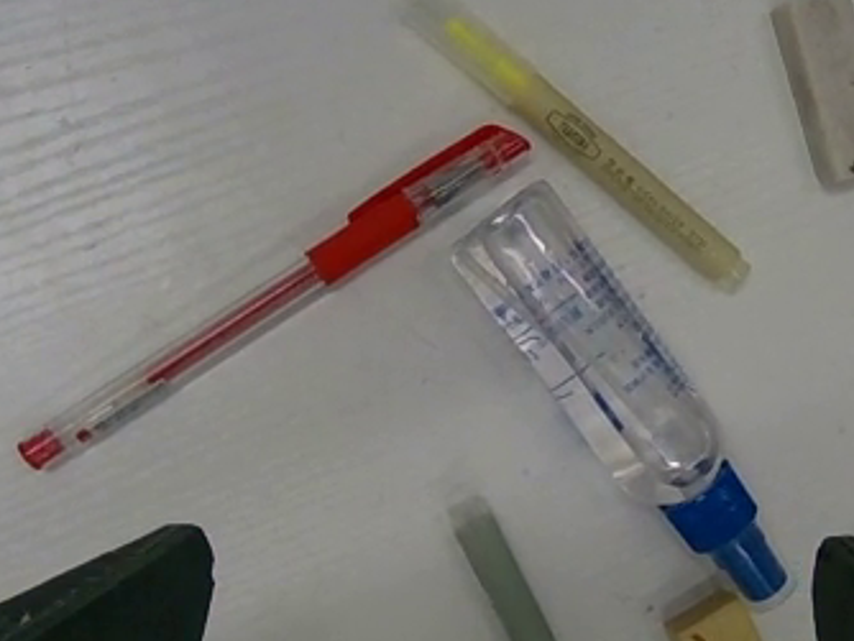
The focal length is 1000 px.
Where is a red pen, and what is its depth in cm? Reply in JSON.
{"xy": [446, 180], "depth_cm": 26.1}
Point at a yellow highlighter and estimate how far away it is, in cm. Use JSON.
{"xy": [430, 11], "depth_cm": 26.3}
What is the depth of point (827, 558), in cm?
14.4
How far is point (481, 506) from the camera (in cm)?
27.3
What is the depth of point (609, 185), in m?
0.27
